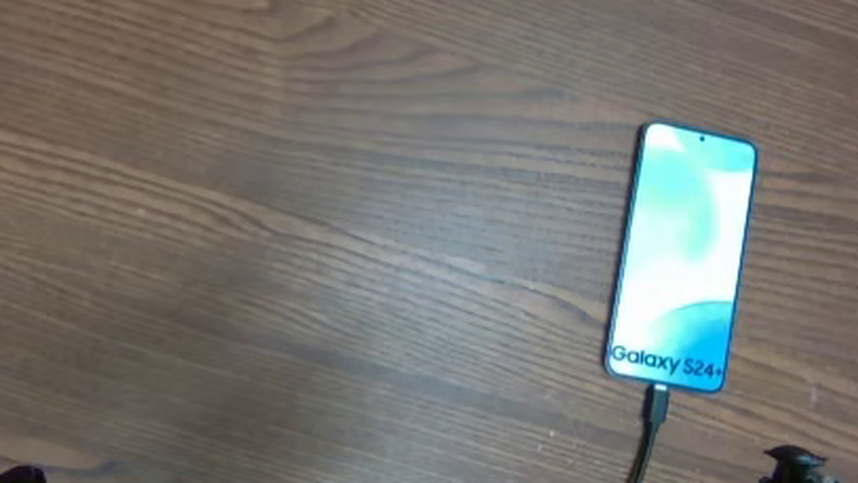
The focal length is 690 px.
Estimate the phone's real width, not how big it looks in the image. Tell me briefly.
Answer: 74 millimetres or so.
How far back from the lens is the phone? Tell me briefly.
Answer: Roughly 414 millimetres from the viewpoint.
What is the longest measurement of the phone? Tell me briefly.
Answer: Roughly 156 millimetres.
